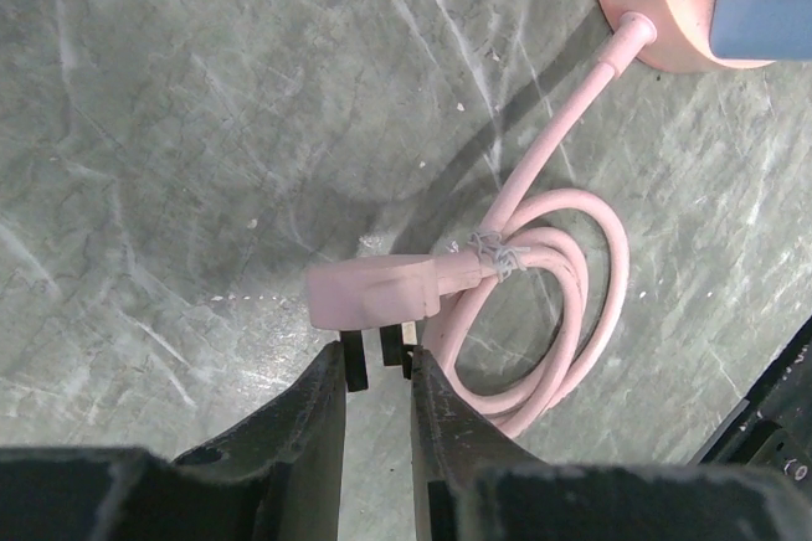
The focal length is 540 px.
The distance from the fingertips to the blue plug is 14.7 centimeters.
